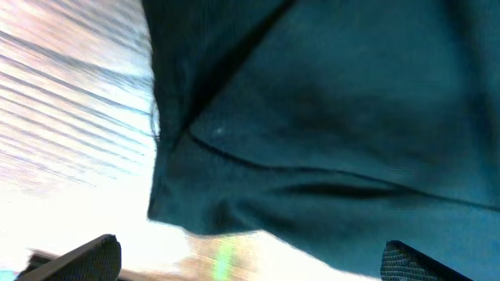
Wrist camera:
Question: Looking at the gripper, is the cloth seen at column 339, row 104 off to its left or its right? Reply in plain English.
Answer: The cloth? right.

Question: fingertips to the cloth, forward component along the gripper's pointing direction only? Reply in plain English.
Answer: Close to 0.8 inches.

